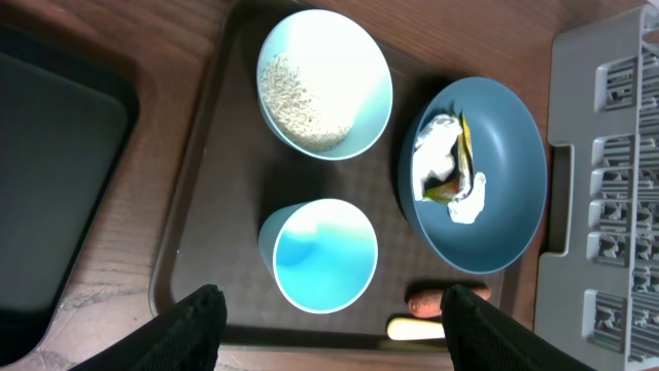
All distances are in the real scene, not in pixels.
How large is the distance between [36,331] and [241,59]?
0.797 feet

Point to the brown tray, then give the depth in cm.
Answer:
[196, 206], 26.6 cm

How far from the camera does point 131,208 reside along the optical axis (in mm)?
248

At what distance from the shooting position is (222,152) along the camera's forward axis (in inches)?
10.86

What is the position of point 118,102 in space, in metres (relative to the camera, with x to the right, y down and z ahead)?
(-0.157, -0.061, 0.244)

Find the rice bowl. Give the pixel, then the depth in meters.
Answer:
(323, 83), 0.303 meters

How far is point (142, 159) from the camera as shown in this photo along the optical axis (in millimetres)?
252

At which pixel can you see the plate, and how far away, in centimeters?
(506, 206), 40.0 centimeters

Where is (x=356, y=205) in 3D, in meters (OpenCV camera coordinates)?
(0.024, 0.019, 0.330)

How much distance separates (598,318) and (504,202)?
0.181 m

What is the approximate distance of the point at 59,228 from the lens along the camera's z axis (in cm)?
22.8

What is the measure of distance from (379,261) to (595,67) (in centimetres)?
38.4

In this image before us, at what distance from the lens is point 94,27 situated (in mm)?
239

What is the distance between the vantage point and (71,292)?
0.231m

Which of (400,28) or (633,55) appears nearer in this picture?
(400,28)

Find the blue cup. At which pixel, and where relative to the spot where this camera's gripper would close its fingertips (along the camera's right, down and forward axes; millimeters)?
[316, 256], offset (-13, 28, 202)

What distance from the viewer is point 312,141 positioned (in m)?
0.286

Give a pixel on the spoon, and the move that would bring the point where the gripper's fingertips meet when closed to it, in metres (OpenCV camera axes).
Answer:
(409, 329), offset (0.081, 0.115, 0.250)

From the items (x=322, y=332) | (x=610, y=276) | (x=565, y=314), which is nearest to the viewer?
(x=322, y=332)

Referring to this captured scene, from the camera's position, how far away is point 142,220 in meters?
0.251

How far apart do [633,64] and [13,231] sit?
0.622 metres

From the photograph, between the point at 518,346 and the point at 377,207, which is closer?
the point at 518,346
